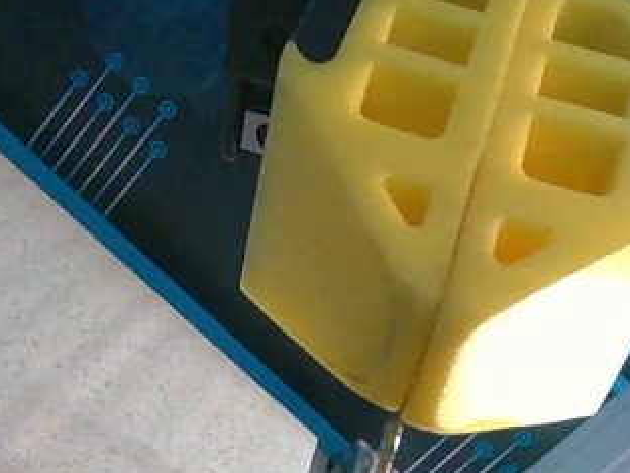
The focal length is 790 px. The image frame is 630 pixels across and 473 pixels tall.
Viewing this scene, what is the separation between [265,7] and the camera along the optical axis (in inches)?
5.74

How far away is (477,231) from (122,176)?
0.785 m

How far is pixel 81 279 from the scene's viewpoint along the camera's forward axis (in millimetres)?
694

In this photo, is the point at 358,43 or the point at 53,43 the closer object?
the point at 358,43

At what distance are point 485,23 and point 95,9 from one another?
77.0 cm

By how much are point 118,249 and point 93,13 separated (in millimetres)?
242

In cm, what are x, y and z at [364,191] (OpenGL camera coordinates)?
(0.5, 0.5, -8.3)

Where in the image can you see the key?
(382, 471)

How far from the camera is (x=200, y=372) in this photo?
2.364 ft

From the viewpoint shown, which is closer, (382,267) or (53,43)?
(382,267)

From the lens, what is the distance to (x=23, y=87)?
2.722ft

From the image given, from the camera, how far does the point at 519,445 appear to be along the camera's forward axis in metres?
0.816

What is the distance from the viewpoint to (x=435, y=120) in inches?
3.71

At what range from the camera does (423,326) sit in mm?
79

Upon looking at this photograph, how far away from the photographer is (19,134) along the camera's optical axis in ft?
2.759

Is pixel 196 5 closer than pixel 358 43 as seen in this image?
No

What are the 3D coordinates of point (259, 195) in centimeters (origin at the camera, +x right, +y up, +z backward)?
(-0.7, 0.5, -9.6)
